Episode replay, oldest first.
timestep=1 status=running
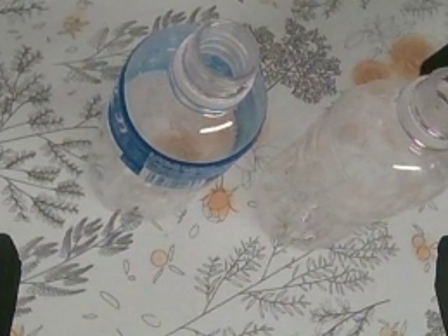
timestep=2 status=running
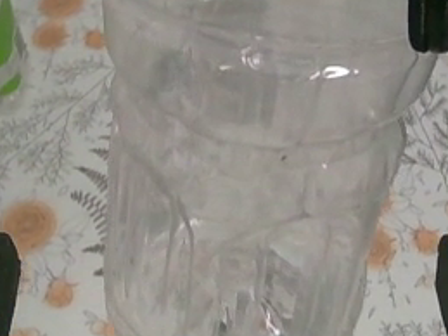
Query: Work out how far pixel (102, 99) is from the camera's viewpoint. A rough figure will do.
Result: 53 centimetres.
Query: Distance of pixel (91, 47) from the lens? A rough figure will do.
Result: 56 centimetres.
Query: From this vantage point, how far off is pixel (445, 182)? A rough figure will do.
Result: 50 centimetres.
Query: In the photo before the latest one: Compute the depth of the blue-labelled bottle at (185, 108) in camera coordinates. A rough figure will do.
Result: 26 centimetres.
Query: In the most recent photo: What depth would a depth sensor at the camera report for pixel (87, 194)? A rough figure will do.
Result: 48 centimetres.
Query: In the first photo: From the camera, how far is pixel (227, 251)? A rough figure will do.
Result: 39 centimetres.
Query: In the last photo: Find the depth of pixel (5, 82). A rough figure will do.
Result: 49 centimetres.
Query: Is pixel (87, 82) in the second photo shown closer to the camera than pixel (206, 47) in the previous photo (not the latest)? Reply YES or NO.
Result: NO.
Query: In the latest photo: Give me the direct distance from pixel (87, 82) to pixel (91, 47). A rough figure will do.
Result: 4 centimetres.
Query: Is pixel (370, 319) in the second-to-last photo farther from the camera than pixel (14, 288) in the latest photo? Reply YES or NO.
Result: YES.
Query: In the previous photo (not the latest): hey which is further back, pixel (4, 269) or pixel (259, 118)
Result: Pixel (259, 118).
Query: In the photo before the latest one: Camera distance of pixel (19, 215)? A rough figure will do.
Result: 36 centimetres.
